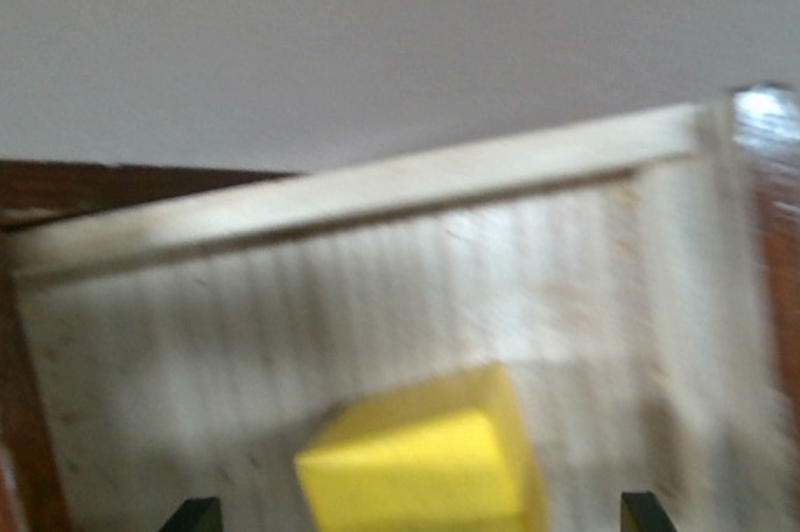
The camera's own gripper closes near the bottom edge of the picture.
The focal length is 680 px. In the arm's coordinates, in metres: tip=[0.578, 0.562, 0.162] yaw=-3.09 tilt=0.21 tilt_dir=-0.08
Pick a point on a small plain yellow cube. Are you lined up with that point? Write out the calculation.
Small plain yellow cube: pixel (426, 504)
Where the gripper would land: (423, 508)
Error right in the picture ≈ 0.004 m
Error up in the picture ≈ 0.008 m
Picture right, in the arm's axes = (cos(yaw), sin(yaw)) = (cos(-3.09), sin(-3.09)) = (-0.999, -0.052)
Picture up, in the arm's axes = (-sin(yaw), cos(yaw)) = (0.052, -0.999)
Move = error right × picture right + error up × picture up = 0.004 × (-0.999, -0.052) + 0.008 × (0.052, -0.999) = (-0.004, -0.008) m
New position = tip + move = (0.578, 0.562) + (-0.004, -0.008) = (0.574, 0.554) m
Distance to move = √((-0.004)² + (-0.008)²) = 0.009 m
Lined up (within 0.02 m)? 0.009 < 0.02, so yes
